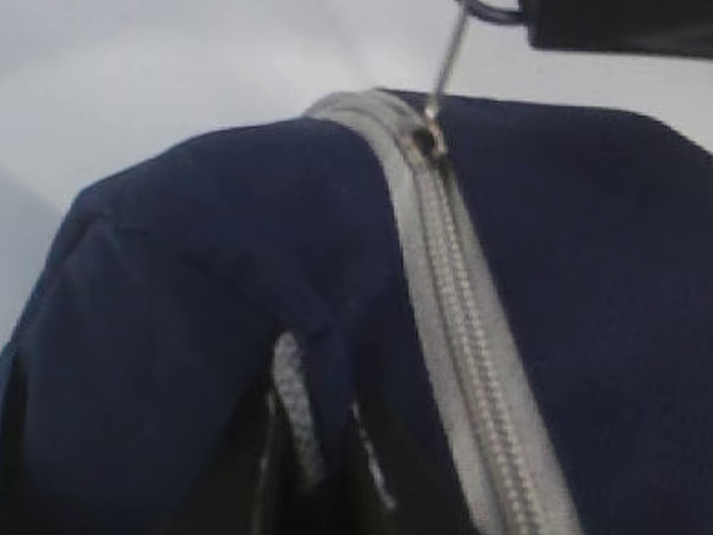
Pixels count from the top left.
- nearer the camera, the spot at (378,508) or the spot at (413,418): spot at (378,508)
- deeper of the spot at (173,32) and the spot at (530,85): spot at (530,85)
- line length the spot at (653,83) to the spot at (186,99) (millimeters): 244
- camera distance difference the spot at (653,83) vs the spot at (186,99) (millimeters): 112
